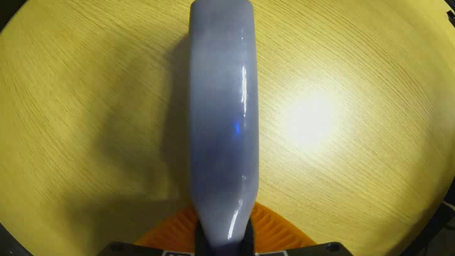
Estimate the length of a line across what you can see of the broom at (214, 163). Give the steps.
Actual size: about 3.2 cm
Edges: (190, 163), (258, 163)
Size in the image = 258 - 190 = 68 px
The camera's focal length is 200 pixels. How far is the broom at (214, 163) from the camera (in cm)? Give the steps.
Distance from the camera = focal length * actual size / size in the image = 200 * 3.2 / 68 = 9.4 cm
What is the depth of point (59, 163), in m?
0.111
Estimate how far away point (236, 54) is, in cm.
8.9
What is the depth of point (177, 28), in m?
0.127
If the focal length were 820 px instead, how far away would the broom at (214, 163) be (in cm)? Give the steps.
Distance from the camera = focal length * actual size / size in the image = 820 * 3.2 / 68 = 38.6 cm
